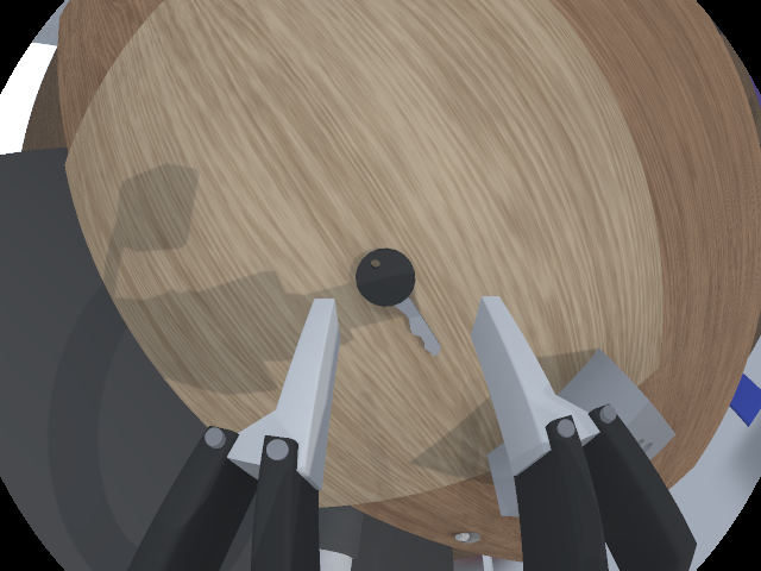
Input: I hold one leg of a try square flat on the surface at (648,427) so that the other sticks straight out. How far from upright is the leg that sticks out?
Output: 0 deg.
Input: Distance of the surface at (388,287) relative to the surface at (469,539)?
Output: 35.3 cm.
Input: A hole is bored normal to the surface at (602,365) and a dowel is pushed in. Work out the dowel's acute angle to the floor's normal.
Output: 90 deg.
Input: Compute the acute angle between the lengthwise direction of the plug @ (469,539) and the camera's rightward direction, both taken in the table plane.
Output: 38 deg.
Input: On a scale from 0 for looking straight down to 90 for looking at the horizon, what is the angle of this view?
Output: 20 deg.
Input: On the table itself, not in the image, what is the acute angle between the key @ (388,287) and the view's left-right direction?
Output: 48 deg.
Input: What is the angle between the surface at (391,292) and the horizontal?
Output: 0 deg.
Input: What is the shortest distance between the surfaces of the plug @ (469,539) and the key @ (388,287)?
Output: 29.9 cm.
